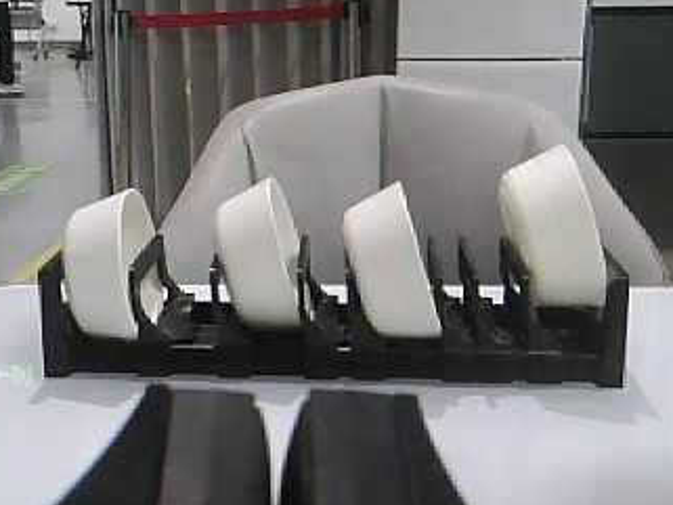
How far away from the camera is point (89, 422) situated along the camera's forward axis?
657 millimetres

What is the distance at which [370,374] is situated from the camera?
722mm

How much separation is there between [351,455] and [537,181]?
63.5cm

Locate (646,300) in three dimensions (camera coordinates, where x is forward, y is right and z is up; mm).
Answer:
(903, 265, -41)

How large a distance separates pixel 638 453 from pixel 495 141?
495 millimetres

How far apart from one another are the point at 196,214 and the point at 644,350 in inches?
17.23

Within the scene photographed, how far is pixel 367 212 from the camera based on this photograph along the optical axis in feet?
2.381

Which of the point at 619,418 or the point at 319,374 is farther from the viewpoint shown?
the point at 319,374

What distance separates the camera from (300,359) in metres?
0.721

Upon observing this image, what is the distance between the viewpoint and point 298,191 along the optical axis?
1060 millimetres

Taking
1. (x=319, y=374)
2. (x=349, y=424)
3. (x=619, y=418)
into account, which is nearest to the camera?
(x=349, y=424)

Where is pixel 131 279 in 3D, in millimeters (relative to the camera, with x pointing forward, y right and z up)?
(725, -146, -19)

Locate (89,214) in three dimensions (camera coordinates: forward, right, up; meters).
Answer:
(0.734, -0.179, 0.027)

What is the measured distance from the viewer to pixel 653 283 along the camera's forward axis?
0.956 meters

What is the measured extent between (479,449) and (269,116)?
0.541m

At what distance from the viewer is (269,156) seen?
106.0 centimetres

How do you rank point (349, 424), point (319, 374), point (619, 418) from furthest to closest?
1. point (319, 374)
2. point (619, 418)
3. point (349, 424)

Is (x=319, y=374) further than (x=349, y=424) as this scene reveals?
Yes

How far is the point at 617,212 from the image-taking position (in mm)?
992

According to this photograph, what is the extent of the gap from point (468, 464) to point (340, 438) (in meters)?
0.519

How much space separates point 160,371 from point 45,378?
0.082m

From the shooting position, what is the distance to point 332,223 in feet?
3.499
